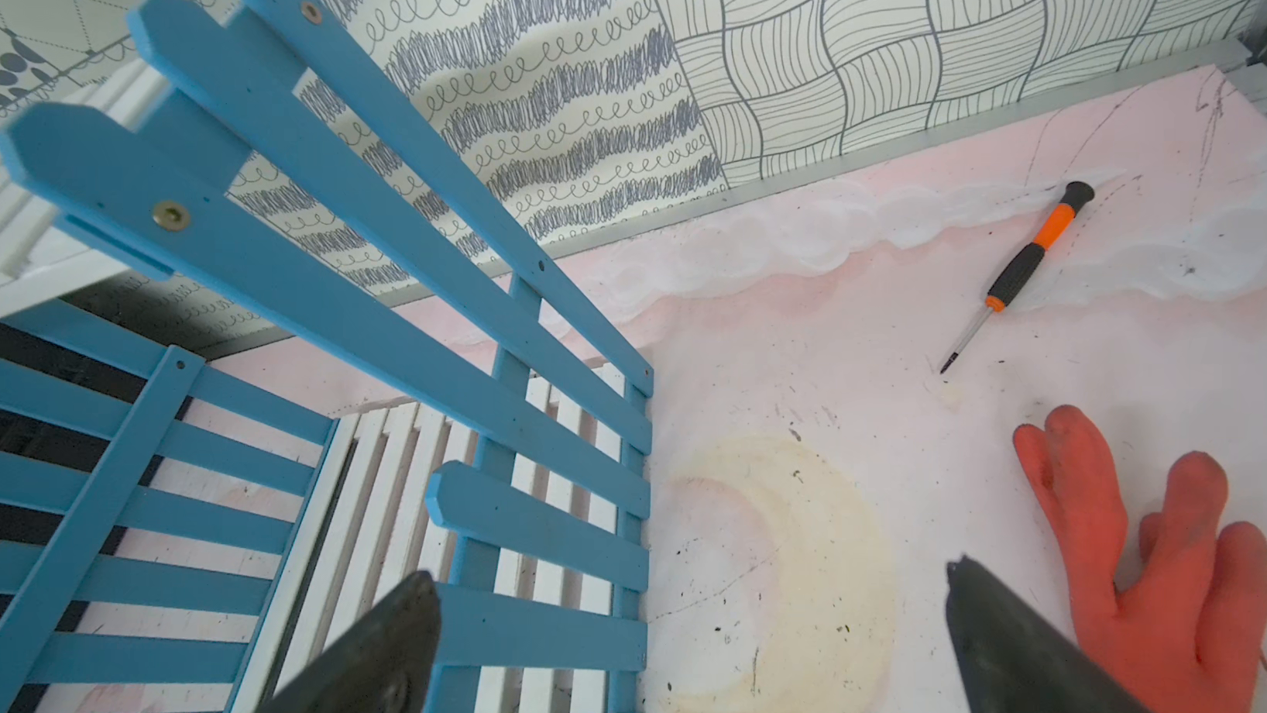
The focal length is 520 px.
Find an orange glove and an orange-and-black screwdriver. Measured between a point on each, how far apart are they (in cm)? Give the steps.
Orange glove: at (1176, 632), depth: about 19.9 cm
Orange-and-black screwdriver: at (1021, 267), depth: about 31.0 cm
Offset in the image plane: about 13.7 cm
Depth offset = 31.0 - 19.9 = 11.1 cm
Distance = sqrt(offset in the image plane^2 + depth offset^2) = sqrt(13.7^2 + 11.1^2) = 17.6 cm
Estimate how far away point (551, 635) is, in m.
0.218
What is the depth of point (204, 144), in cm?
13.7
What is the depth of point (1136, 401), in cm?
26.6
